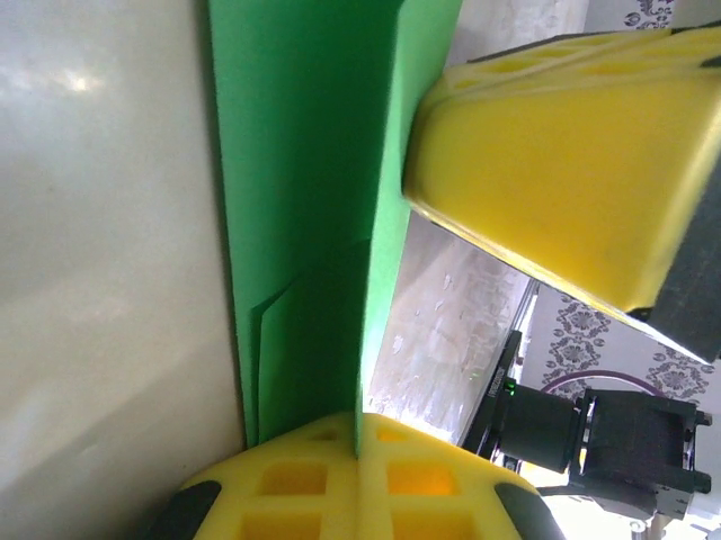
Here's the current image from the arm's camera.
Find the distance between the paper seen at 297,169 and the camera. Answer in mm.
60
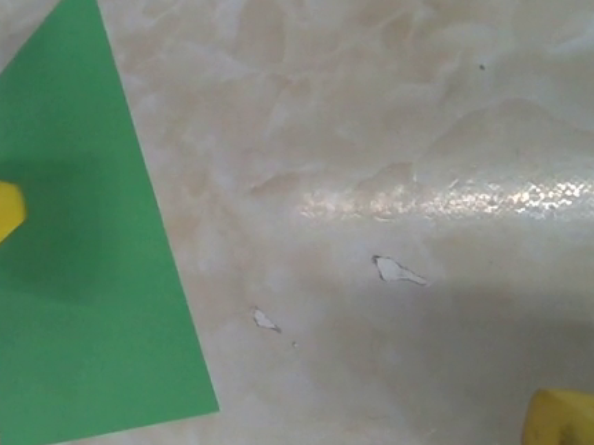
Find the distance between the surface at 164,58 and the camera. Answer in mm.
206
